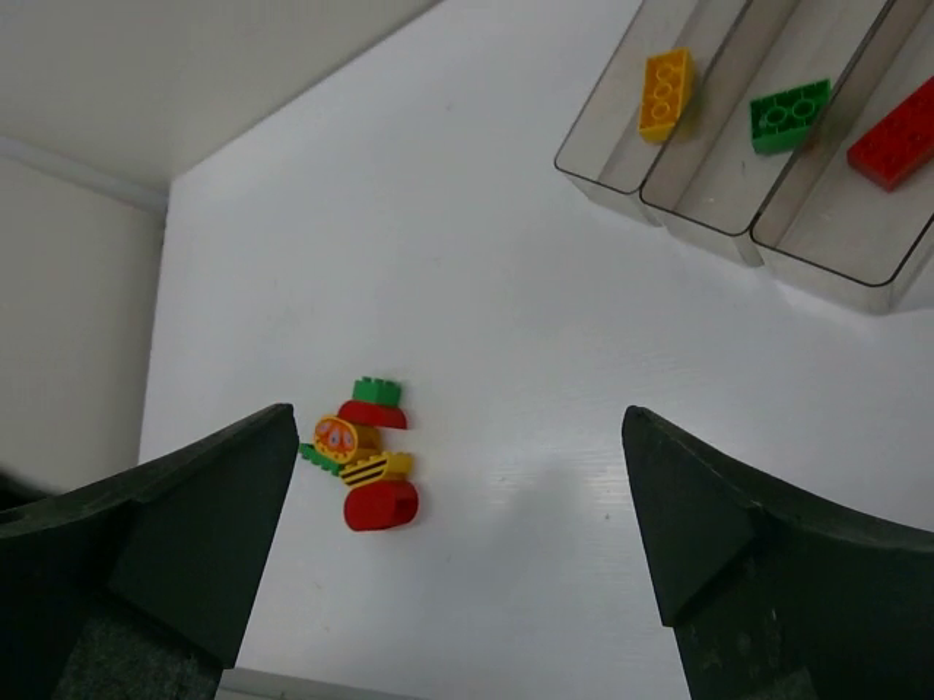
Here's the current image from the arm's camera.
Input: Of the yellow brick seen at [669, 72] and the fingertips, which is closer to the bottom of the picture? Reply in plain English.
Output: The fingertips are closer to the bottom edge than the yellow brick seen at [669, 72].
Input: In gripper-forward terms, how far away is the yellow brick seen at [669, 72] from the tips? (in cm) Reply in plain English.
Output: To be level with the yellow brick seen at [669, 72], the gripper must still advance 35.9 cm.
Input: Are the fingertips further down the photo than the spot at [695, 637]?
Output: No.
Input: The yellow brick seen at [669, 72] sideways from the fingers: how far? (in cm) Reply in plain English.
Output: In the left-right direction, the yellow brick seen at [669, 72] is displaced from the claw by 14.7 cm right.
